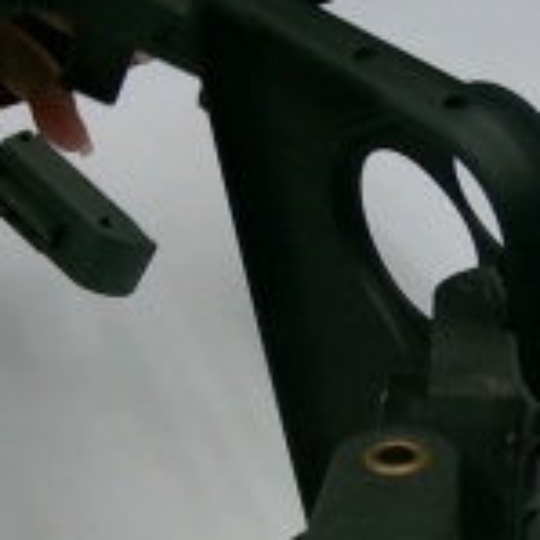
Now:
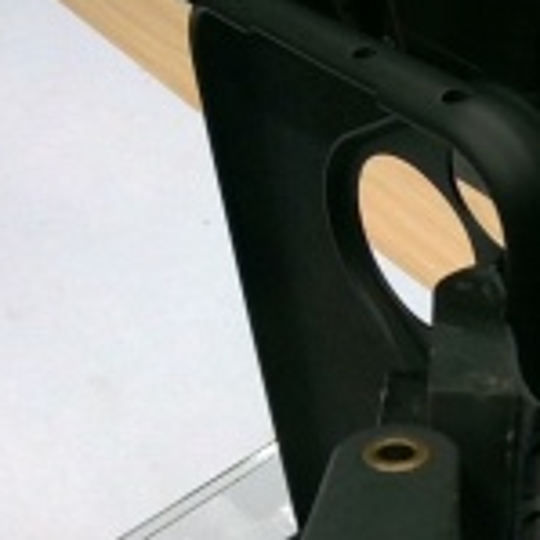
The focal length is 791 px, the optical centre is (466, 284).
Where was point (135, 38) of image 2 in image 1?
out of view
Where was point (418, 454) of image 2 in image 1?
on the gripper
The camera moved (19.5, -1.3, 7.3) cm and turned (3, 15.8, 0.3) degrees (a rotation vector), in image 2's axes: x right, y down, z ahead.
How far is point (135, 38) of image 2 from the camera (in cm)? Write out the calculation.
Same point in image 1: out of view, so can't triangulate
Depth ≈ 55.9 cm
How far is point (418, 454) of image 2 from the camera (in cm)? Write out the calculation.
Same point in image 1: it moves with the camera, so can't triangulate
Depth ≈ 6.9 cm
